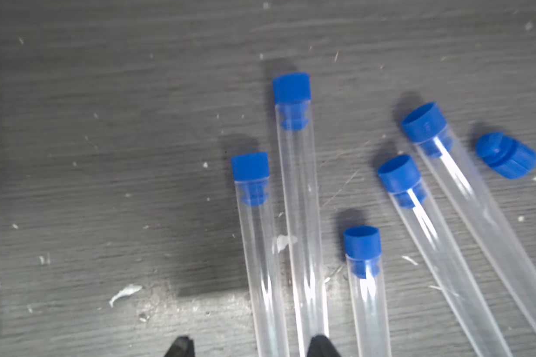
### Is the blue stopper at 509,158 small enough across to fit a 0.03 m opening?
Yes

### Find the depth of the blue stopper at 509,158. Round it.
0.13 m

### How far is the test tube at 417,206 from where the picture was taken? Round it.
0.13 m

